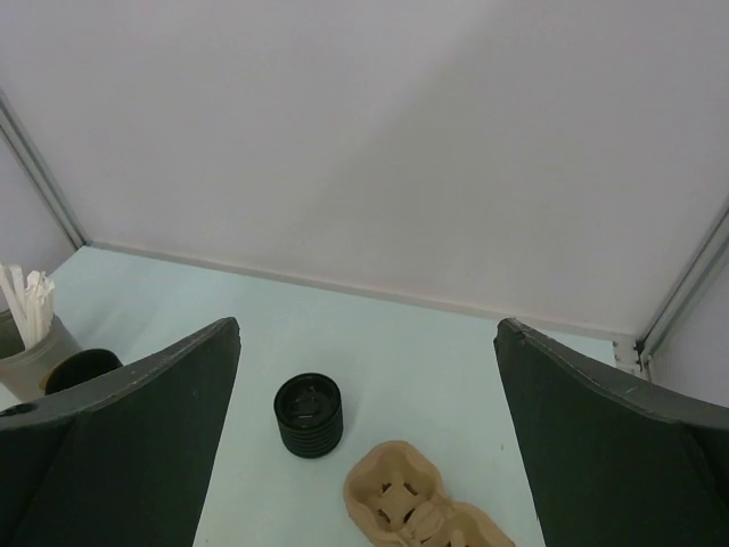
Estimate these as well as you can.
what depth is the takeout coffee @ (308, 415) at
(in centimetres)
60.3 centimeters
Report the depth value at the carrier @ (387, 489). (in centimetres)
55.6 centimeters
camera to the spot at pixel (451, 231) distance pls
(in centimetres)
72.4 centimeters
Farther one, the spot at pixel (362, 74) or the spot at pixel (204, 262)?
The spot at pixel (204, 262)
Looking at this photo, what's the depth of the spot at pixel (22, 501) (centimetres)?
6.0 centimeters
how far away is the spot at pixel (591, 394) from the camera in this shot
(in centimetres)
8.6 centimeters
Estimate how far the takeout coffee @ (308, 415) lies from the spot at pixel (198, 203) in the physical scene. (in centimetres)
46.8 centimeters
